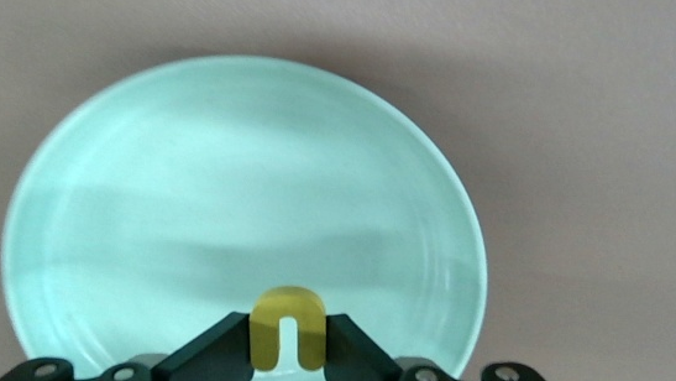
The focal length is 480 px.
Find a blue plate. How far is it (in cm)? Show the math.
Location: (215, 181)
Opposite edges: (7, 217), (474, 214)
Size in the image = sqrt((474 - 7)**2 + (217 - 214)**2) = 467 px
True size ~ 18.1 cm
Depth = focal length * true size / size in the image = 480 * 18.1 / 467 = 18.6 cm
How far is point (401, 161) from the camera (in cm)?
19.5
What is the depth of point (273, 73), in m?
0.18
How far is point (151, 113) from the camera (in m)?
0.19
